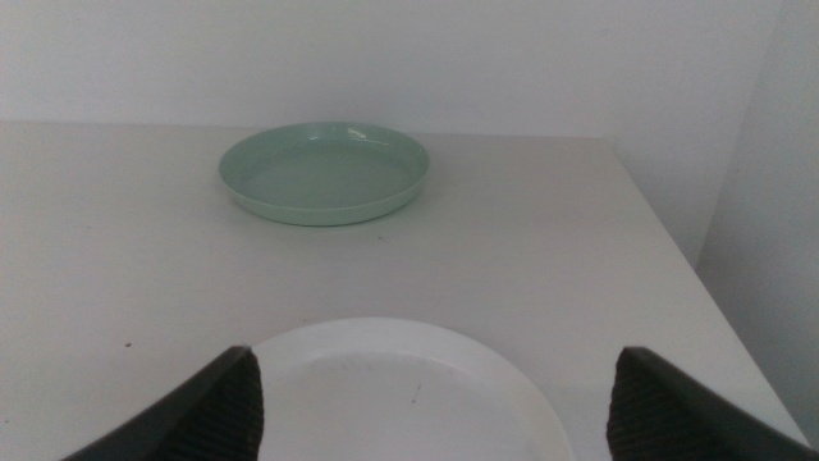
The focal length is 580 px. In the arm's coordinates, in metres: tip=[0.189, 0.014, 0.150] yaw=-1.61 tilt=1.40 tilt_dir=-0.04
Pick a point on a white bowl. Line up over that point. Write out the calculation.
White bowl: at (410, 392)
Going straight down, the gripper lands: below the image
Offset right in the image ≈ -0.006 m
Offset up in the image ≈ 0.146 m
Image right, in the arm's axes = (cos(yaw), sin(yaw)) = (cos(-1.61), sin(-1.61)) = (-0.039, -0.999)
Image up, in the arm's axes = (-sin(yaw), cos(yaw)) = (0.999, -0.039)
Move = offset right × image right + offset up × image up = -0.006 × (-0.039, -0.999) + 0.146 × (0.999, -0.039) = (0.146, 0.000) m
Target = tip + move = (0.189, 0.014) + (0.146, 0.000) = (0.335, 0.014) m
Length of the move = √(0.146² + 0.000²) = 0.146 m
Already lined up (within 0.02 m)? 0.146 ≥ 0.02, so no
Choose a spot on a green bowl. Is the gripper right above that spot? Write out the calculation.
Green bowl: at (324, 172)
Going straight down, the gripper lands: below the image
Offset right in the image ≈ -0.089 m
Offset up in the image ≈ 0.415 m
Image right, in the arm's axes = (cos(yaw), sin(yaw)) = (cos(-1.61), sin(-1.61)) = (-0.039, -0.999)
Image up, in the arm's axes = (-sin(yaw), cos(yaw)) = (0.999, -0.039)
Move = offset right × image right + offset up × image up = -0.089 × (-0.039, -0.999) + 0.415 × (0.999, -0.039) = (0.418, 0.073) m
Target = tip + move = (0.189, 0.014) + (0.418, 0.073) = (0.607, 0.087) m
Length of the move = √(0.418² + 0.073²) = 0.424 m
Lined up (within 0.02 m)? 0.424 ≥ 0.02, so no
